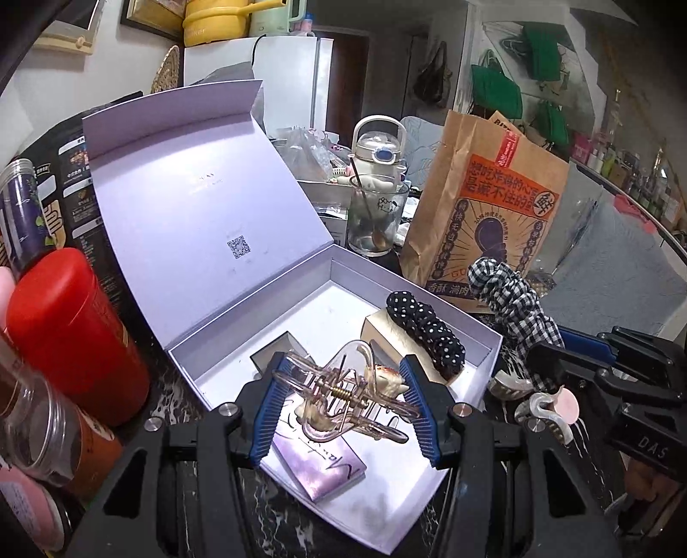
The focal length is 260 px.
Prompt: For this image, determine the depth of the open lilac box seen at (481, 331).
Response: 9.5 in.

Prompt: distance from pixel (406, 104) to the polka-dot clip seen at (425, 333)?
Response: 121.2 in.

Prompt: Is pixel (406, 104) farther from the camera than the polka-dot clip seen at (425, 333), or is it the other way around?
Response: Pixel (406, 104).

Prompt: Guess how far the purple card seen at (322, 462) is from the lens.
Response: 6.6 in.

